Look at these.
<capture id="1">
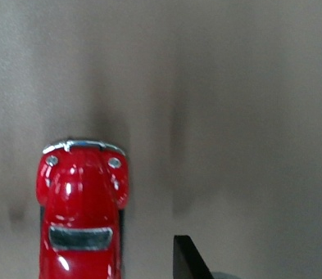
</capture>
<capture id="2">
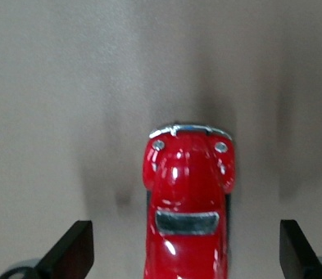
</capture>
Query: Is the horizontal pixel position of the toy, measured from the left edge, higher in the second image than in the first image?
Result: Yes.
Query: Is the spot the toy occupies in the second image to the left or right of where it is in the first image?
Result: Right.
